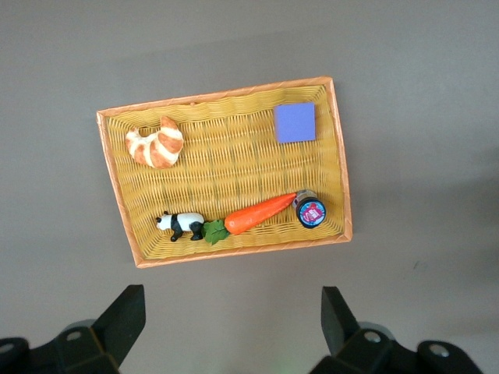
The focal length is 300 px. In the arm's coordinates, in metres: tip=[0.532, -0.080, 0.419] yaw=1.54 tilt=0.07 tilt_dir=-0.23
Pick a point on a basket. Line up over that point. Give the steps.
Basket: pixel (232, 165)
Going straight down, the gripper lands at: (249, 189)
Offset right in the picture ≈ -0.031 m
Offset up in the picture ≈ 0.046 m
Picture right, in the arm's axes = (cos(yaw), sin(yaw)) = (cos(1.54), sin(1.54)) = (0.031, 1.000)
Picture up, in the arm's axes = (-sin(yaw), cos(yaw)) = (-1.000, 0.031)
Move = offset right × picture right + offset up × picture up = -0.031 × (0.031, 1.000) + 0.046 × (-1.000, 0.031) = (-0.047, -0.030) m
Target = tip + move = (0.532, -0.080) + (-0.047, -0.030) = (0.485, -0.110) m
Length of the move = √((-0.047)² + (-0.030)²) = 0.056 m
Lined up already (within 0.02 m)? 0.056 ≥ 0.02, so no
